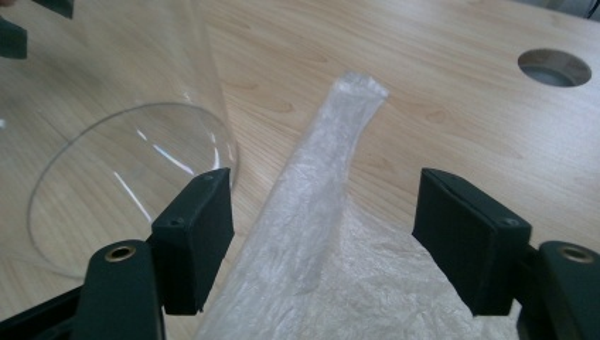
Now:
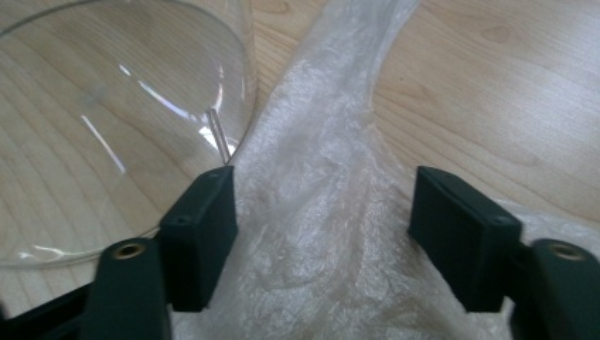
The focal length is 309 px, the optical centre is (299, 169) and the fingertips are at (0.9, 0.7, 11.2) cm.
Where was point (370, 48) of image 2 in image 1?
[348, 134]
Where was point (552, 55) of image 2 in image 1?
[475, 131]
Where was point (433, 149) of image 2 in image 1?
[391, 203]
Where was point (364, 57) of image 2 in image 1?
[344, 141]
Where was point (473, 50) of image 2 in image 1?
[419, 130]
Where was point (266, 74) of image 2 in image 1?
[278, 156]
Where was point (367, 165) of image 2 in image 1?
[345, 216]
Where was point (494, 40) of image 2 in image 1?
[434, 121]
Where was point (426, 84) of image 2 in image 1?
[386, 157]
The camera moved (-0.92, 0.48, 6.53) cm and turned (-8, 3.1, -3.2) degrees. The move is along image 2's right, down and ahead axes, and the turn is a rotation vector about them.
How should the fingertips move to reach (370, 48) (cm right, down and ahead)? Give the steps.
Same point in image 1: (348, 134)
Lens distortion: small
With the camera's turn undone = (348, 134) rotated by (8, -3.1, 3.2) degrees = (335, 92)
Disparity in y = 92 − 48 = 44 px
Pixels from centre = 92 − 169 = -77 px
Depth = (focal length × move down − pixels from centre × move ahead) / disparity = (309 × 0.48 − (-77) × 6.53) / 44 = (148.32 − (-502.81)) / 44 = 651.13 / 44 = 14.8 cm
Right of the camera = (x − centre x) × depth / focal length = (370 − 299) × 14.8 / 309 = 3.4 cm
Down from the camera = (y − centre y) × depth / focal length = (48 − 169) × 14.8 / 309 = -5.8 cm
From the fingertips = (right, down, depth) − fingertips = (3.4, -5.8, 14.8) − (0.9, 0.7, 11.2) = (2.5, -6.5, 3.6) cm
Between the fingers? no
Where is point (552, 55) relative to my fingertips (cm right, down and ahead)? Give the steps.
Same point in image 1: (475, 131)
Lens distortion: small
With the camera's turn undone = (475, 131) rotated by (8, -3.1, 3.2) degrees = (461, 97)
Disparity in x = 461 − 552 = -91 px
Pixels from centre = 461 − 299 = 162 px
Depth = (focal length × move right − pixels from centre × move ahead) / disparity = (309 × (-0.92) − 162 × 6.53) / (-91) = (-284.28 − 1057.86) / (-91) = -1342.14 / (-91) = 14.7 cm
Right of the camera ≈ 12.2 cm
Down from the camera ≈ -5.5 cm
From the fingertips = (right, down, depth) − fingertips = (12.2, -5.5, 14.7) − (0.9, 0.7, 11.2) = (11.3, -6.2, 3.5) cm
Between the fingers? no
